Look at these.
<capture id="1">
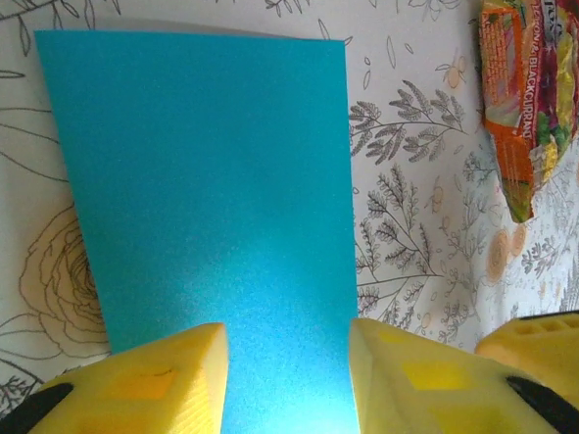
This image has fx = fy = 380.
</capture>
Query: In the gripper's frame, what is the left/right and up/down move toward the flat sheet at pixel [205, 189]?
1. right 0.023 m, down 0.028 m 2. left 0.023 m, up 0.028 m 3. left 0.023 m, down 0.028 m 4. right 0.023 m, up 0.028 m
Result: 2
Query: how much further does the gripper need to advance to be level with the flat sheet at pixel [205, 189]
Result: 0.027 m
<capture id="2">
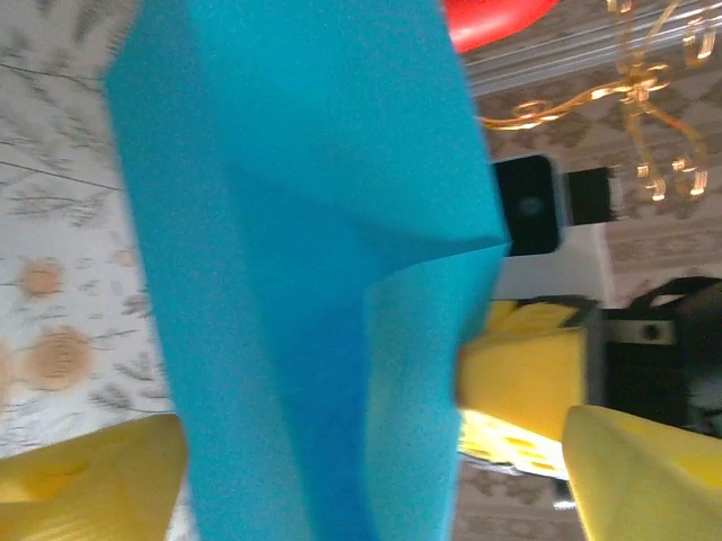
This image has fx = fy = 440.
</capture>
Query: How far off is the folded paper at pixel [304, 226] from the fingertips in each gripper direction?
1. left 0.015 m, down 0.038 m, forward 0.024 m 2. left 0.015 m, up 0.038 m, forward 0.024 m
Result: 2
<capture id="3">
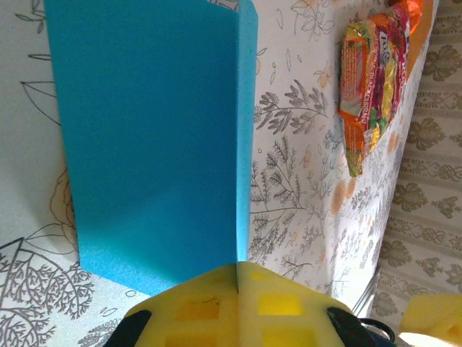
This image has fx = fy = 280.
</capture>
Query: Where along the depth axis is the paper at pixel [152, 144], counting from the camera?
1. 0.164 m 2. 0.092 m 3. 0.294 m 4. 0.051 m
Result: 2
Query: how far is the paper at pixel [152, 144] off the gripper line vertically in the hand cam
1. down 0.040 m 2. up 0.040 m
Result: 2
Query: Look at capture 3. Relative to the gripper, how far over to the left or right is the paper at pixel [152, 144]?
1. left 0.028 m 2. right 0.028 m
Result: 1
